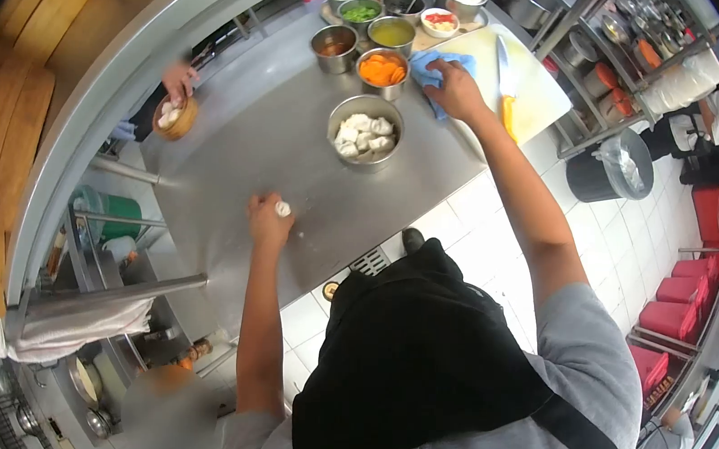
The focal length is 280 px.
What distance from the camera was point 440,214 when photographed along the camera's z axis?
1.389 meters

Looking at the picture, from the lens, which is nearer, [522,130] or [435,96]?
[435,96]

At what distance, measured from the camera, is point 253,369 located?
356 millimetres

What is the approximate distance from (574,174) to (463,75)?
4.883 feet

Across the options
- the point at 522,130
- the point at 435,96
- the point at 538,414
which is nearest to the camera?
the point at 538,414

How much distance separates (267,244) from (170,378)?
3.317 ft

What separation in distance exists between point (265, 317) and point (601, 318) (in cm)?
48.1

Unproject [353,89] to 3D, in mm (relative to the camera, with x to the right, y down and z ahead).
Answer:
(-15, -362, 680)

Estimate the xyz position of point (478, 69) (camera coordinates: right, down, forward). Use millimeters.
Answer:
(306, -402, 582)

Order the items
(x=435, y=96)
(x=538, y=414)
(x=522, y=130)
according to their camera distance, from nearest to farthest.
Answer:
(x=538, y=414) < (x=435, y=96) < (x=522, y=130)

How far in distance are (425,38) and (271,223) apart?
0.635 meters

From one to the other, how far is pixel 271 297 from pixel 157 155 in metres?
0.584

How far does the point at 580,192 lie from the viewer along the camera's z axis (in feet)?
4.319

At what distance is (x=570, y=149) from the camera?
1.197 m

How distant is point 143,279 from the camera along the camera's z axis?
1.060m

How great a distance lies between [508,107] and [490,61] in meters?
0.146

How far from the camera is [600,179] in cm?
130.9

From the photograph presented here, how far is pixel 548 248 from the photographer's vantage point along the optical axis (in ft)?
0.974

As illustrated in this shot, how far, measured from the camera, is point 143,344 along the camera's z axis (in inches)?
39.04

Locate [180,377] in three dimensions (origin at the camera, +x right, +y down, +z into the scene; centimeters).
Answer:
(-78.6, 66.3, 88.7)

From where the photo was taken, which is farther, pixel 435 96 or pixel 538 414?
pixel 435 96

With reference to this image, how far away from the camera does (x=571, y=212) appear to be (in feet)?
4.316
